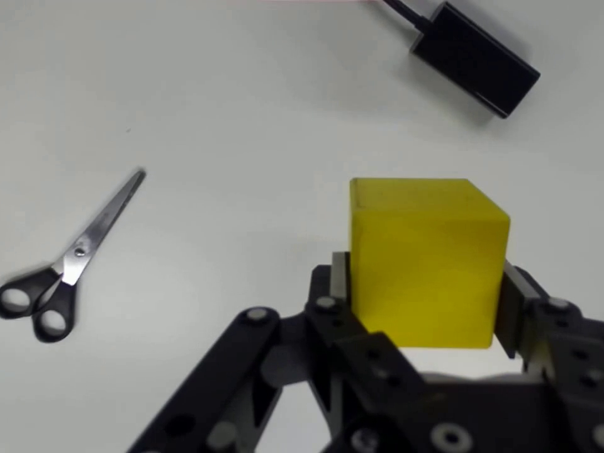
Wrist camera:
By how much does the camera's distance to the black USB adapter at pixel [476, 60] exceed its distance to the yellow cube at pixel [428, 277]? Round it.
0.07 metres
By how much does the camera's distance to the spot at pixel [235, 190] exceed its distance to the spot at pixel [184, 407]? Round it.
0.17 metres
By how much does the camera's distance to the spot at pixel [111, 192] exceed its distance to the spot at pixel [569, 58]? Round it.
0.05 metres
By how much does the camera's distance to the spot at pixel [64, 397] exceed its distance to the spot at pixel [395, 332]? Round it.
0.19 metres
